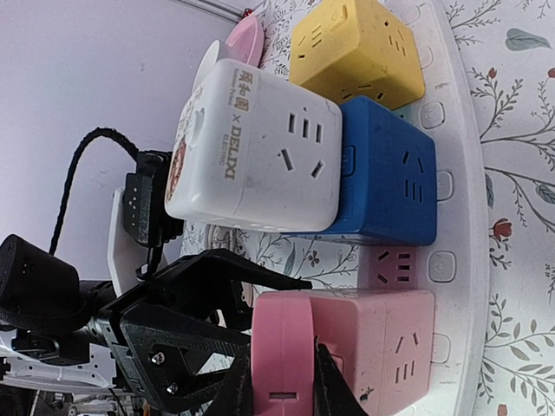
**Question:** Give a pixel on the blue cube, and its distance along the optical axis in inches.
**Answer:** 390,173, 4.6 inches

**Question:** I'd like to know the distance between the long white power strip at pixel 464,217 and the point at 346,10. Measure in inches.
**Answer:** 4.8 inches.

**Question:** how far away is the yellow cube at pixel 355,48 from the camera in this shot
Measure in inches.
**Answer:** 4.8 inches.

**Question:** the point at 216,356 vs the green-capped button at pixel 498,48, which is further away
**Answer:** No green-capped button in this image.

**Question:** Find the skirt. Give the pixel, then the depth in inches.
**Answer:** Can't see any skirt.

